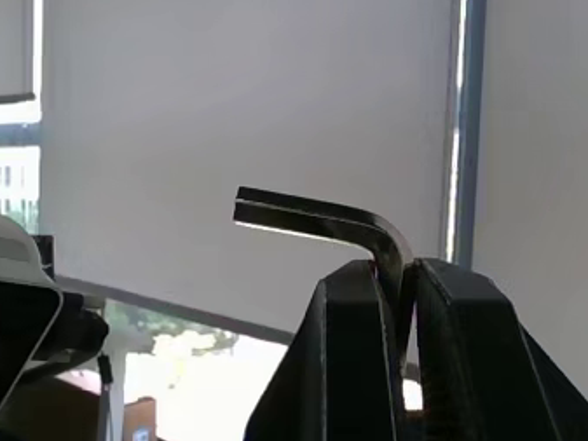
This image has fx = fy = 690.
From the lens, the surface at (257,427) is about seven centimetres away.
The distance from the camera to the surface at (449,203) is eighty-seven centimetres.
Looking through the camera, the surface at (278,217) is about eleven centimetres away.
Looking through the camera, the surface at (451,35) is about eighty-seven centimetres away.
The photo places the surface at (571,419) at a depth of seven centimetres.
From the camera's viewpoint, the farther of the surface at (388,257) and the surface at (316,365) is the surface at (388,257).
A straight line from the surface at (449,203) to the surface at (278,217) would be seventy-nine centimetres long.
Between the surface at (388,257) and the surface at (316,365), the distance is three centimetres.
